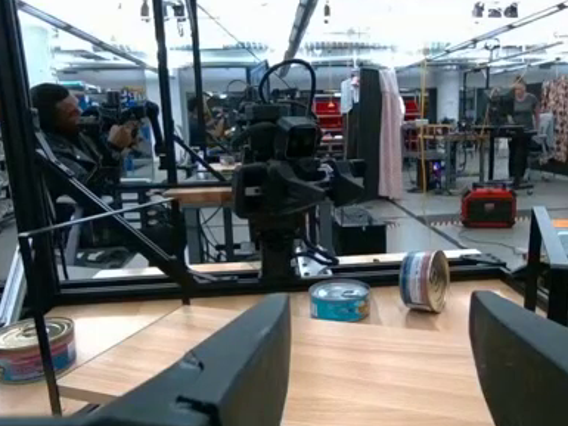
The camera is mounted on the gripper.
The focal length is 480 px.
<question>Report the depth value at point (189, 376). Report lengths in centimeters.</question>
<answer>6.8 cm</answer>
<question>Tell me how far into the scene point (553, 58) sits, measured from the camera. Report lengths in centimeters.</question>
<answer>480.4 cm</answer>
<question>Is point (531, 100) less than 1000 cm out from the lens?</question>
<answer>Yes</answer>
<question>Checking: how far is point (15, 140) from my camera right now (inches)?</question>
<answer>27.8 in</answer>
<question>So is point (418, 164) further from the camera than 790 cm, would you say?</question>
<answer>No</answer>
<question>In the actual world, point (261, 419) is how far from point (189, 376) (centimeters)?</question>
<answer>1.9 cm</answer>
